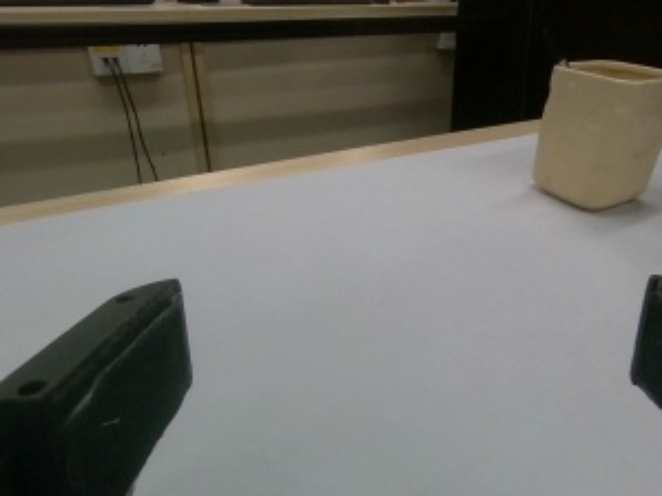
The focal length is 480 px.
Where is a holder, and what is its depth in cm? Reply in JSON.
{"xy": [609, 133], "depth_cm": 37.1}
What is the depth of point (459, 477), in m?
0.194
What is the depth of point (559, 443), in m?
0.208
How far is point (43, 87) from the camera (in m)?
1.187
